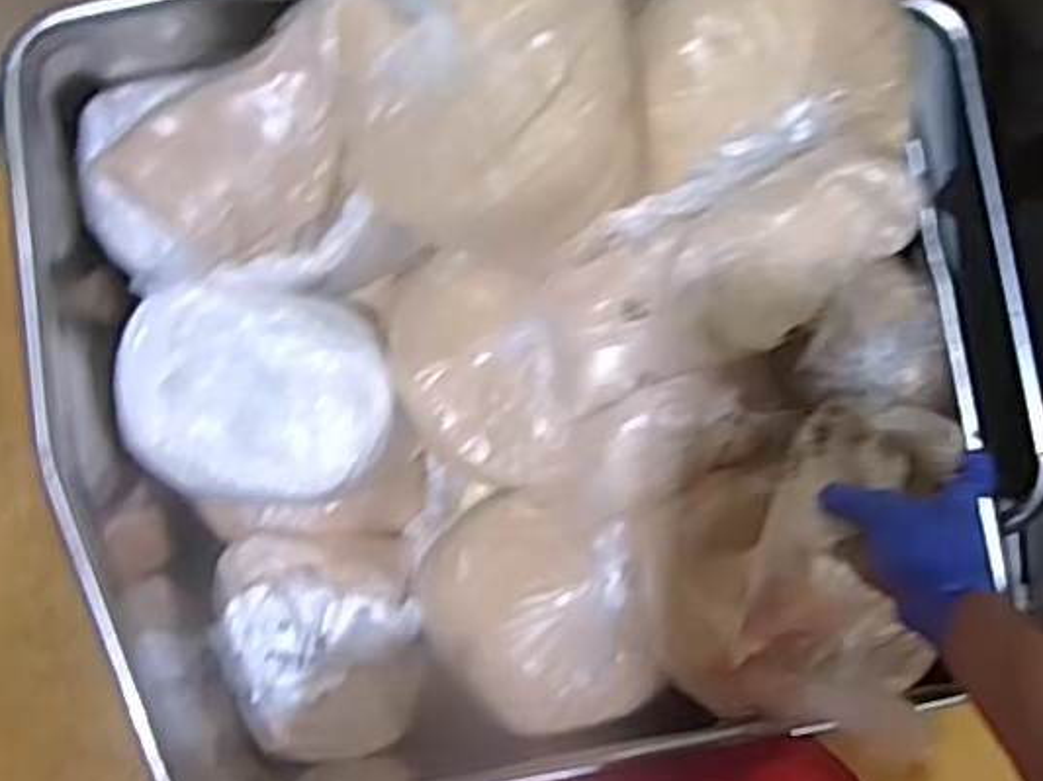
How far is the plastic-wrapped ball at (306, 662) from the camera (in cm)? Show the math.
Endpoints: (319, 536), (319, 764)
True size ≈ 22.3 cm
Size in pixels = 764 − 536 = 228 px
Focal length ≈ 1120 px
Depth = focal length × true size ÷ size in pixels = 1120 × 22.3 ÷ 228 = 109.5 cm
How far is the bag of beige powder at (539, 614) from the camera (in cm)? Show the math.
Endpoints: (420, 614), (662, 614)
True size ≈ 21.1 cm
Size in pixels = 662 − 420 = 242 px
Depth = focal length × true size ÷ size in pixels = 1120 × 21.1 ÷ 242 = 97.7 cm
